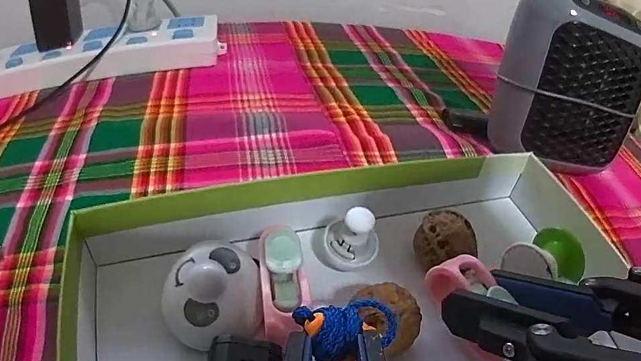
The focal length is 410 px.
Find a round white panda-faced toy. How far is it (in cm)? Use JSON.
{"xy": [205, 295], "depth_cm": 14.4}
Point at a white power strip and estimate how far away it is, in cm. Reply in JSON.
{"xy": [163, 51], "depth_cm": 29.5}
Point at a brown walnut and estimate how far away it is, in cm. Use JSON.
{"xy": [394, 324], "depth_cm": 13.1}
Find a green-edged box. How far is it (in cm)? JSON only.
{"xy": [266, 191], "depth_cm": 17.2}
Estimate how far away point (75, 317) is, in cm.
12.6
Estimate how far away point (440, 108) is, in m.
0.315
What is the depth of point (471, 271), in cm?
16.0
